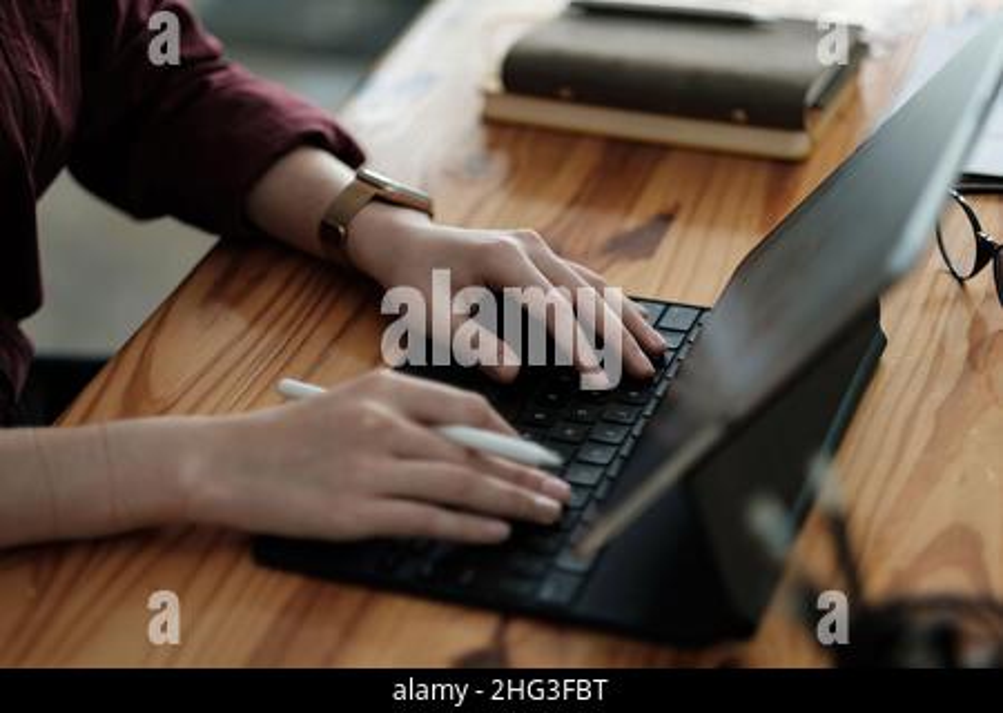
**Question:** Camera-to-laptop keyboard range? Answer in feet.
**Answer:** 4.2ft or so.

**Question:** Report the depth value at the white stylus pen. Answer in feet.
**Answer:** I'd say 4.1ft.

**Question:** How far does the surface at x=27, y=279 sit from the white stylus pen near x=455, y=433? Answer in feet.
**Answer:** Roughly 1.5ft in a straight line.

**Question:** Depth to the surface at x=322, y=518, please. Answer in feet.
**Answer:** Around 4.0ft.

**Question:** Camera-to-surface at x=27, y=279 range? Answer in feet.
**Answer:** That's 5.2ft.

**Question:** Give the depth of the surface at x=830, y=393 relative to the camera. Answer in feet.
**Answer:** Roughly 4.3ft from the viewpoint.

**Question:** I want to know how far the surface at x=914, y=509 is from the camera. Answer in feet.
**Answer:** 4.1ft from the camera.

